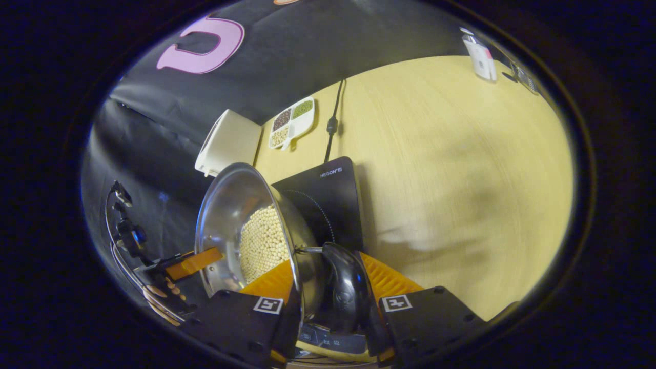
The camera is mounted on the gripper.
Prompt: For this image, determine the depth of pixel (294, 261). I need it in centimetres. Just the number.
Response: 9.7

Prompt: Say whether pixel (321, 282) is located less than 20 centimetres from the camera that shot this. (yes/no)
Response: yes

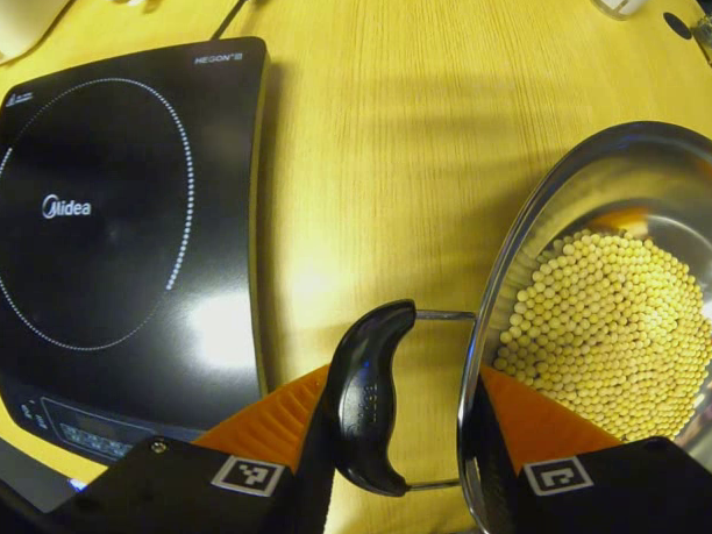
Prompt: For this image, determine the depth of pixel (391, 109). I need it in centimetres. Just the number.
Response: 24.9

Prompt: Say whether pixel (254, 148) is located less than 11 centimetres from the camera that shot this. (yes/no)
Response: no

